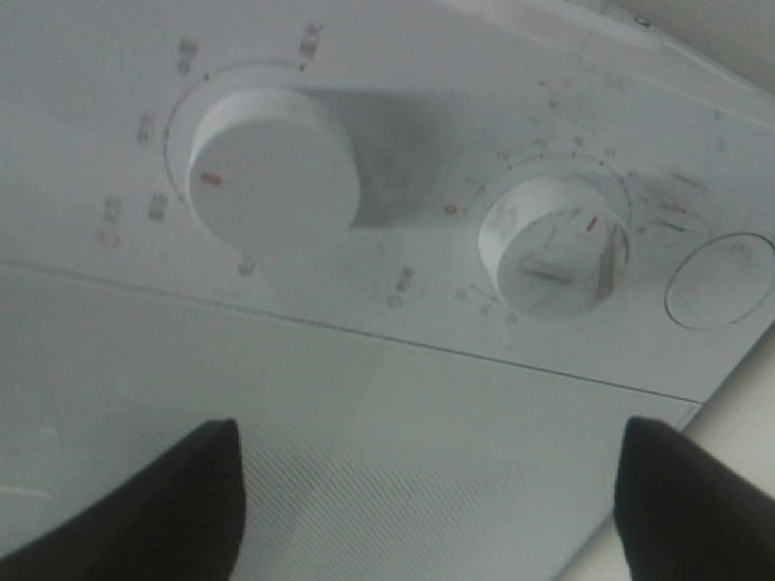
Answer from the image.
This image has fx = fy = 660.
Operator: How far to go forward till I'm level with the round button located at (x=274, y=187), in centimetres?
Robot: 4.3
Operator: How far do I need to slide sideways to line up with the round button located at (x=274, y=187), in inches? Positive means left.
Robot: 1.3
